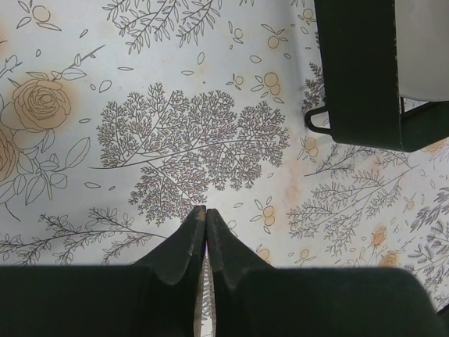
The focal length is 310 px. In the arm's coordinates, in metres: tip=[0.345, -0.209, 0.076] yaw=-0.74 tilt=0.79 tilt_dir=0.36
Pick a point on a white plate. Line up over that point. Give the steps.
White plate: pixel (429, 12)
Going straight down, the gripper lands at: (171, 189)
Error right in the image ≈ 0.149 m
Error up in the image ≈ 0.111 m
Image right, in the arm's axes = (cos(yaw), sin(yaw)) = (cos(-0.74), sin(-0.74)) = (0.738, -0.674)
Image up, in the arm's axes = (-sin(yaw), cos(yaw)) = (0.674, 0.738)
Move = error right × image right + error up × image up = 0.149 × (0.738, -0.674) + 0.111 × (0.674, 0.738) = (0.185, -0.019) m
Goal = tip + move = (0.345, -0.209) + (0.185, -0.019) = (0.530, -0.228) m
Length of the move = √(0.185² + (-0.019)²) = 0.186 m
Lined up before moving (within 0.02 m)? 0.186 ≥ 0.02, so no
